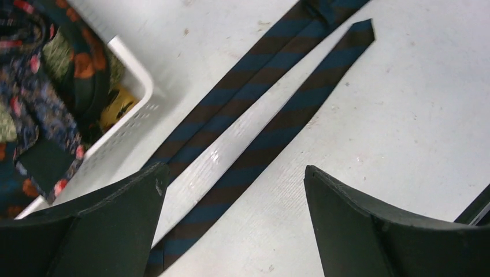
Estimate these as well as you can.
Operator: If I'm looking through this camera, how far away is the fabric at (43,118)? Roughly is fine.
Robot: 23 cm.
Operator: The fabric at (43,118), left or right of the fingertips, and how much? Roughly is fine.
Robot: 18 cm left.
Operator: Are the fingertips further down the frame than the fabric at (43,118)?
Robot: Yes.
